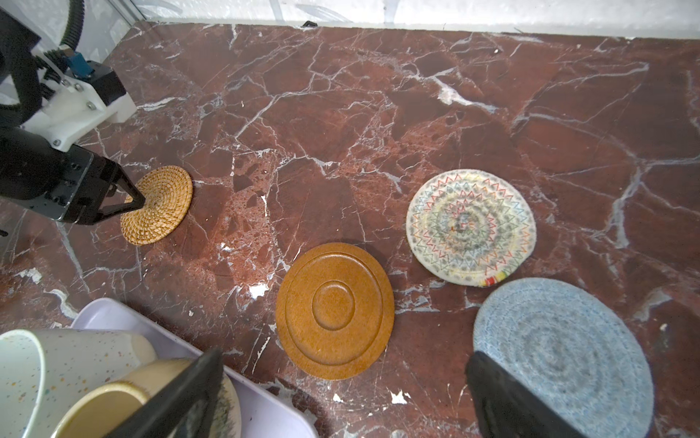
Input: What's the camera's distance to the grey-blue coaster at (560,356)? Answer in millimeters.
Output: 178 millimeters
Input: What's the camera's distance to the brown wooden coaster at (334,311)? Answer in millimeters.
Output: 224 millimeters
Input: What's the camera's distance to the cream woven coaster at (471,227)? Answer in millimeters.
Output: 224 millimeters
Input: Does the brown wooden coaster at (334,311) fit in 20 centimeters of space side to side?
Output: Yes
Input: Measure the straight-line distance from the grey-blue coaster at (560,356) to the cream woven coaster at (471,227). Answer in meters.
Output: 0.105 meters
